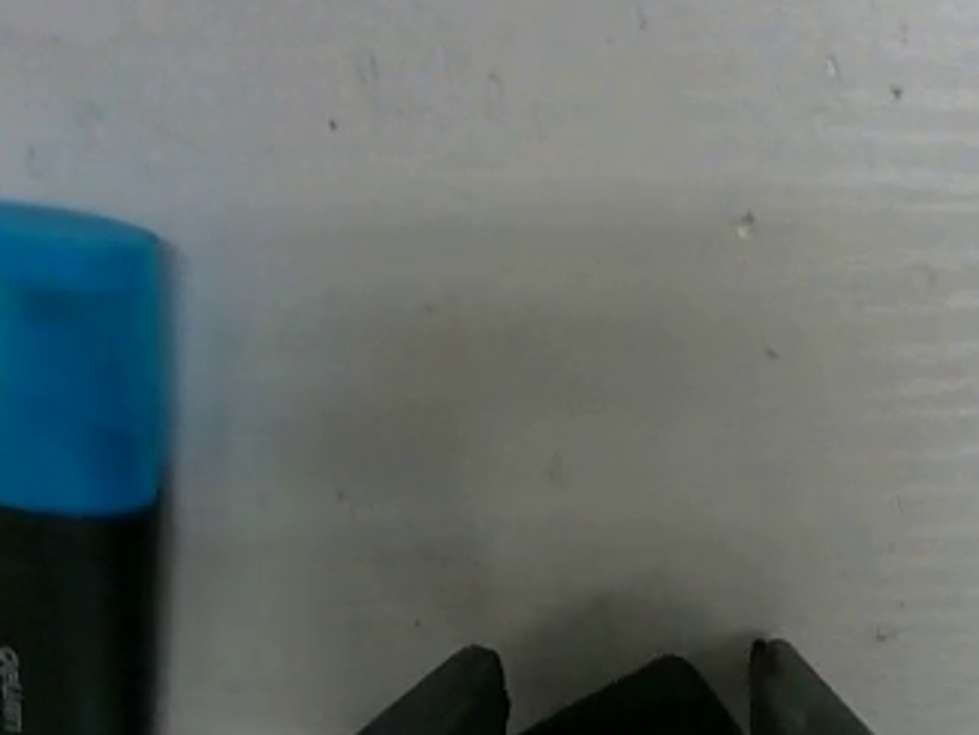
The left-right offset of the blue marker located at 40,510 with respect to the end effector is 0.066 metres left.
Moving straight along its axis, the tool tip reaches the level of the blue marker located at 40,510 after 0.006 metres.
